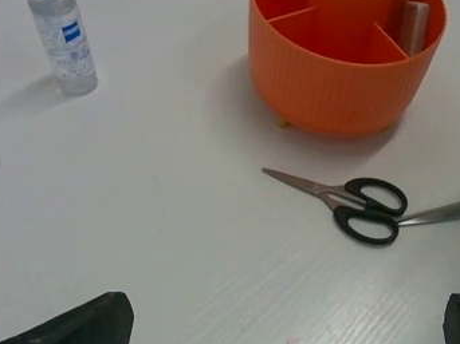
### Horizontally speaking, is the orange tub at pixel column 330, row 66 right of the tool tip?
yes

### Need the left-right offset of the scissors at pixel column 348, row 200 wrt the fingertips. Roughly is fine.
right 39 mm

### So how far away from us is the scissors at pixel column 348, row 200 in this picture? Roughly is fine.
~409 mm

### Suppose you drive the end effector forward by 500 mm. Would you still come up short of the orange tub?
no

